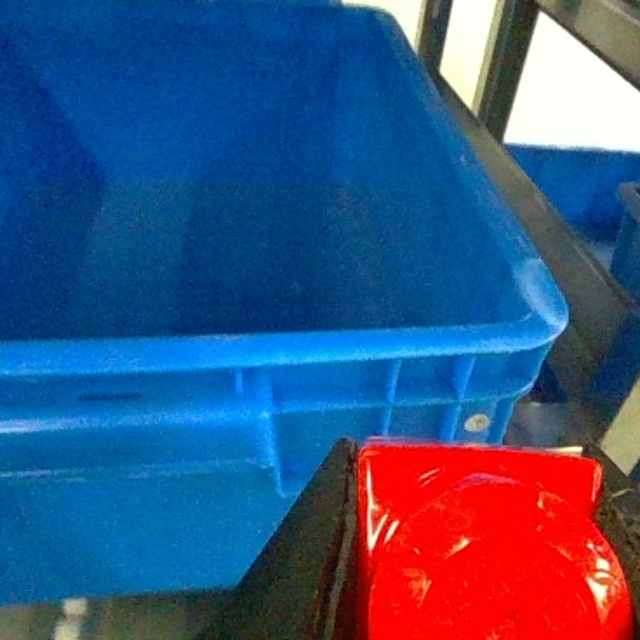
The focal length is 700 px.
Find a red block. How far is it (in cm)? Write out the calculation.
Location: (484, 585)
Opposite edges: (357, 577), (626, 585)
Apparent size = √((626 - 357)² + (585 - 577)²) = 269 px
Physical size ≈ 2.8 cm
Distance from the camera = focal length × physical size / apparent size = 700 × 2.8 / 269 = 7.3 cm
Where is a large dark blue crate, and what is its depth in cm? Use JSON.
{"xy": [174, 228], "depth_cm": 58.6}
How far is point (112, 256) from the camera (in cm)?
54.8
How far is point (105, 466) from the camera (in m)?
0.228
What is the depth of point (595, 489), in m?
0.084
